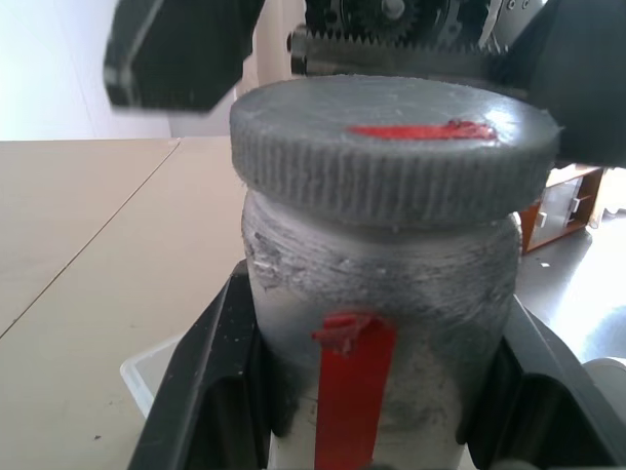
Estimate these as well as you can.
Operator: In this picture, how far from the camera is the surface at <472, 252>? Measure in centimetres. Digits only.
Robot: 5.6
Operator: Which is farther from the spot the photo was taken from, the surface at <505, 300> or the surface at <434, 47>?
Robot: surface at <434, 47>
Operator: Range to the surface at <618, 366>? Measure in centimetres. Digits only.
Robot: 36.1
